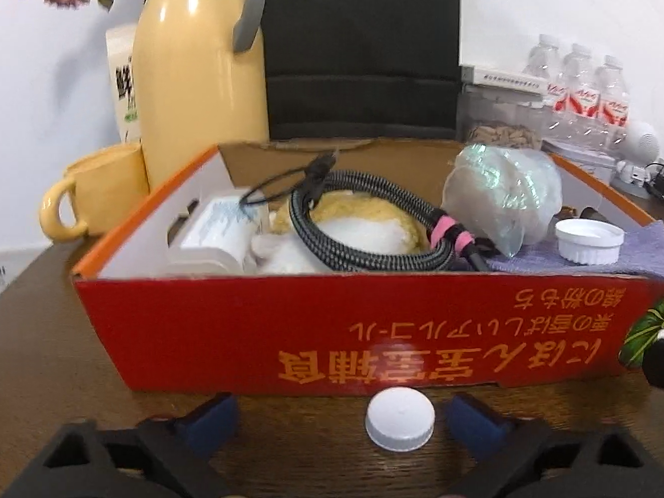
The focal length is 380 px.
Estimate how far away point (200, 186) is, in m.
0.260
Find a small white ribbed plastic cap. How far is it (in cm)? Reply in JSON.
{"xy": [400, 419], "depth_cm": 14.8}
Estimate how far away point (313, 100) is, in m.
0.410
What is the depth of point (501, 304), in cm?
13.4
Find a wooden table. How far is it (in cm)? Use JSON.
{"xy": [71, 371], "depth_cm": 17.9}
